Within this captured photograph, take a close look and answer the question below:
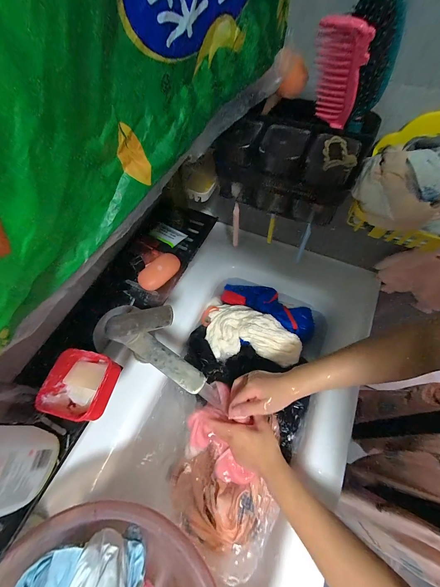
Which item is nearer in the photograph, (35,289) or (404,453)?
(35,289)

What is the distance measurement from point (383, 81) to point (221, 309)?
1.552 feet

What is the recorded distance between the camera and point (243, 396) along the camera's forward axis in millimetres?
412

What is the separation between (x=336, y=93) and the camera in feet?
1.022

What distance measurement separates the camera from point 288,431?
1.605 feet

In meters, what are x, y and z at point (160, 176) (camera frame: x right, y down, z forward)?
(-0.054, -0.108, 0.224)

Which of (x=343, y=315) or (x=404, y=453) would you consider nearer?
(x=404, y=453)

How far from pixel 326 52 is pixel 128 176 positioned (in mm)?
267

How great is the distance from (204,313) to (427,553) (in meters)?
0.583

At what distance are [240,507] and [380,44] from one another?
69.3 cm

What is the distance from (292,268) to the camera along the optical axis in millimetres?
652

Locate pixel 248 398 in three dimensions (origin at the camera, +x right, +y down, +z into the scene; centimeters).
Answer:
(4.7, 17.7, 40.9)

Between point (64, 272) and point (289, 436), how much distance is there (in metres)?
0.496

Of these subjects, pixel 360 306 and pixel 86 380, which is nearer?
pixel 86 380

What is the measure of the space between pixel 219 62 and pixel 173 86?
0.203 feet

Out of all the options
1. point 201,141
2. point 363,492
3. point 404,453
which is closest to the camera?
point 201,141

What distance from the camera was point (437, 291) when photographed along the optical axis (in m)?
0.524

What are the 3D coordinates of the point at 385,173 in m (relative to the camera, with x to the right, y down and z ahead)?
(0.222, -0.162, 0.326)

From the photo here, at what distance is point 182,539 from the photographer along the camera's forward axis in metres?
0.319

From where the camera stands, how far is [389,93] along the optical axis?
12.89 inches

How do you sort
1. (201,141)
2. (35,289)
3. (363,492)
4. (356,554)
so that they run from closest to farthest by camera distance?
(35,289) < (201,141) < (356,554) < (363,492)

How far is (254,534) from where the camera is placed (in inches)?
17.01

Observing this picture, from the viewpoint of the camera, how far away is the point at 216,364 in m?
0.558
